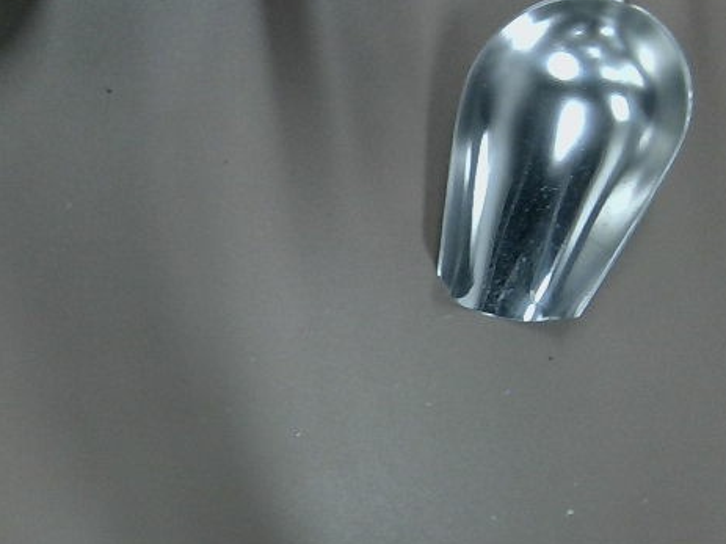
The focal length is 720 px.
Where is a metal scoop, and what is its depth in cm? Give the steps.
Location: (574, 110)
Endpoints: (479, 57), (669, 163)
Apparent size = √((669 - 479)² + (163 - 57)²) = 218 px
Actual size ≈ 9.7 cm
Distance from the camera = focal length · actual size / apparent size = 720 · 9.7 / 218 = 32.0 cm
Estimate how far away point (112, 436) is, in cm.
35.8
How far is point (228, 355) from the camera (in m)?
0.355
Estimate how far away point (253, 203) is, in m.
0.349
